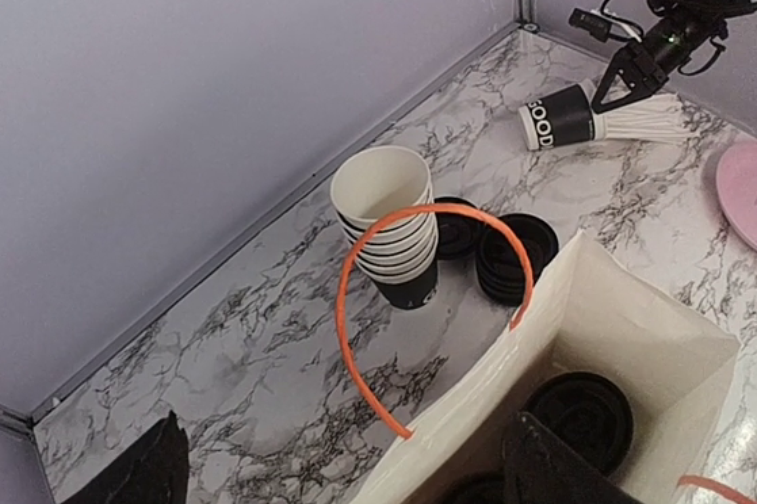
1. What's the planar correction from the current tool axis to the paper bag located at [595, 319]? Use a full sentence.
It's 6.5 in right and 3.5 in down in the gripper's frame.
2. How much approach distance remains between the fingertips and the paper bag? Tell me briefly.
About 5.8 in.
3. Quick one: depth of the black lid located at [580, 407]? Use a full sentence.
The camera is 11.0 in from the black lid located at [580, 407].
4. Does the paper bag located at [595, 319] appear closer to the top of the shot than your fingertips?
Yes.
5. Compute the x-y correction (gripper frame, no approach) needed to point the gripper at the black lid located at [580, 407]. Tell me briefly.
Shift 6.8 in right and 6.3 in down.
